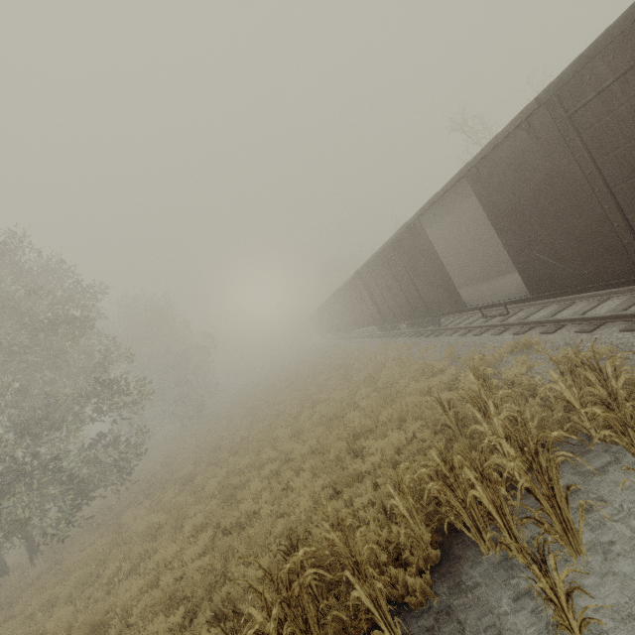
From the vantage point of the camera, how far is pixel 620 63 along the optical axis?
14.4 ft

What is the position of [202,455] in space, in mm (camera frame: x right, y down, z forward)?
(-6153, 7431, 17047)

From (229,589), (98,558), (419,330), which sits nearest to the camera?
(229,589)

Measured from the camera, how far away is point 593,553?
3.79 metres

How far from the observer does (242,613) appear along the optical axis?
18.3 ft

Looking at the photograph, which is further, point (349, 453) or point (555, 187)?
point (349, 453)

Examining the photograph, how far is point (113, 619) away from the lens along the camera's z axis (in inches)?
269

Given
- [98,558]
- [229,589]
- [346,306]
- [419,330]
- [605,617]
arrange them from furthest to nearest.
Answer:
[346,306]
[419,330]
[98,558]
[229,589]
[605,617]

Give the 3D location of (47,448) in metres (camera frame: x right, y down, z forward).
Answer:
(-11.78, 5.73, 13.84)

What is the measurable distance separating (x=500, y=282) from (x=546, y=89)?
7.52 meters

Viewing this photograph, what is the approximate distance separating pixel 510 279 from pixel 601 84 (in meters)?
7.44

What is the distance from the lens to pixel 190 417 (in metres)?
33.9

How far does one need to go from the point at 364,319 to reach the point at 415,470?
16.6 meters

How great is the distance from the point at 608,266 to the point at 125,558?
14.0 m

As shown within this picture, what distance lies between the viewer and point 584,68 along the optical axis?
4.75 m

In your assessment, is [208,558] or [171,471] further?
[171,471]

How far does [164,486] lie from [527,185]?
16866mm

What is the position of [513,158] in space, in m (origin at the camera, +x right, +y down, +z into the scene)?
(3.98, -3.23, 6.45)

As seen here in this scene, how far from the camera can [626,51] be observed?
427 centimetres

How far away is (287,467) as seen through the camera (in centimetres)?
987

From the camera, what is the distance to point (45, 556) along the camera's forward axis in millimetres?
13570

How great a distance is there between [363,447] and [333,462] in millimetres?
1046

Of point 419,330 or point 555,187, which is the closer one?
point 555,187
